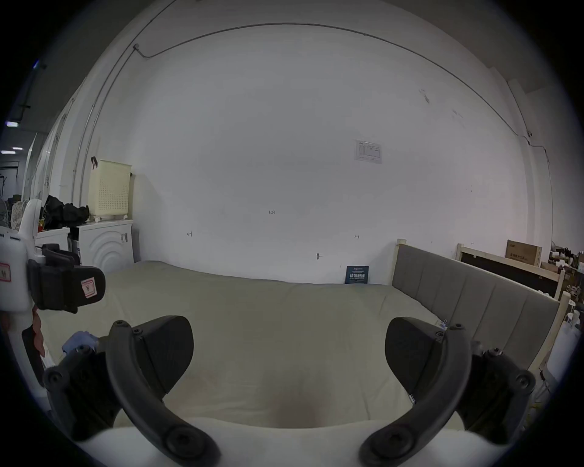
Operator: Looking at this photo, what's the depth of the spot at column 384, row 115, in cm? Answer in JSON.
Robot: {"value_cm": 106.8}
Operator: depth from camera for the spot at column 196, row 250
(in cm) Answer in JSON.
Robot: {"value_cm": 119.7}
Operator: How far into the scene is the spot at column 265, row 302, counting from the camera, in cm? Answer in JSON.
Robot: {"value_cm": 82.7}
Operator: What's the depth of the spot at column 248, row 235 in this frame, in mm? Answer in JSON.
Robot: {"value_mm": 1182}
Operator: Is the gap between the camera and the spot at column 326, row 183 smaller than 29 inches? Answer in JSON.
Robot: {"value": false}
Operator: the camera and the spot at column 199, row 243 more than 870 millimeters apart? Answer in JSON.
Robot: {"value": true}
